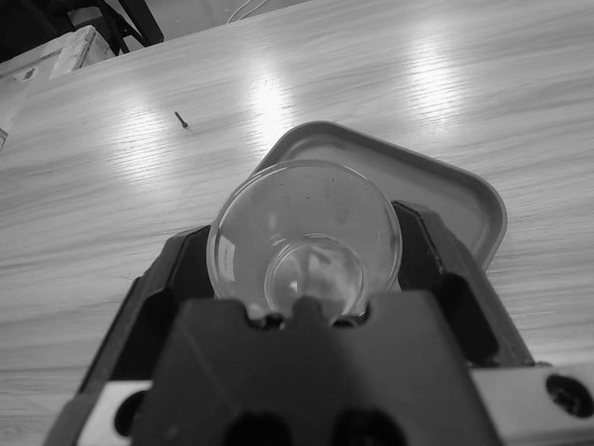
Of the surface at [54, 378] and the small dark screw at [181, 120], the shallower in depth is the surface at [54, 378].
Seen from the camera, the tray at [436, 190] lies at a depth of 191 mm.
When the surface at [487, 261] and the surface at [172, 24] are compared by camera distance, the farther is the surface at [172, 24].
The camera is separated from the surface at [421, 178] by 197 mm.
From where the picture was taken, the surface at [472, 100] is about 216 mm away.
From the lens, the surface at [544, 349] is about 147 mm away.
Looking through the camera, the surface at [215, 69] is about 298 mm away.
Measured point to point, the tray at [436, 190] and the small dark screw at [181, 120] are 242 mm apart.
